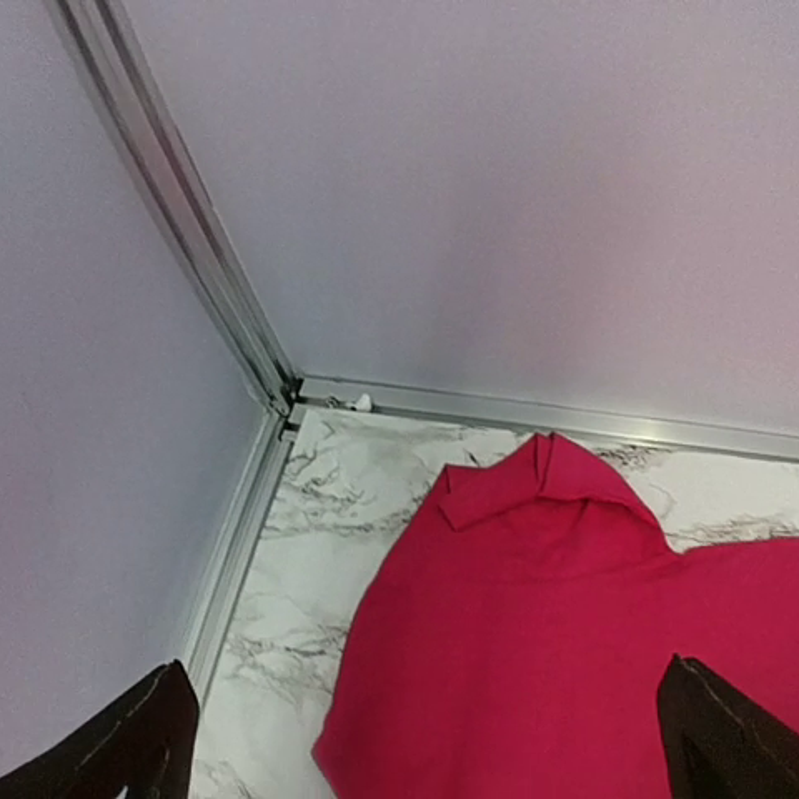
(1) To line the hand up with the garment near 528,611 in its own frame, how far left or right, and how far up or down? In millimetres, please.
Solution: right 72; down 191
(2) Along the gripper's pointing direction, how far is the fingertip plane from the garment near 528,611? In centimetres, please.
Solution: 21.3
